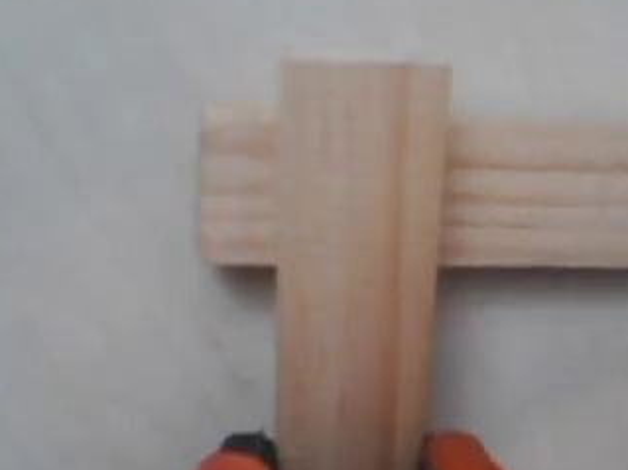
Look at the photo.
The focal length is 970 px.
[request] how far away is pixel (552,252) from the camera in this shot
Round it.
[reply] 0.12 m.
[request] the depth at pixel (184,370)? Round it.
[reply] 0.13 m.
[request] At what distance from the camera does pixel (54,174) appear? Round it.
[reply] 0.12 m.
[request] How far away does pixel (300,390) sit from the point where this was shot? Round it.
[reply] 0.11 m.
[request] does pixel (589,252) sit further than 0.06 m away from the lens
Answer yes or no.
[reply] Yes.
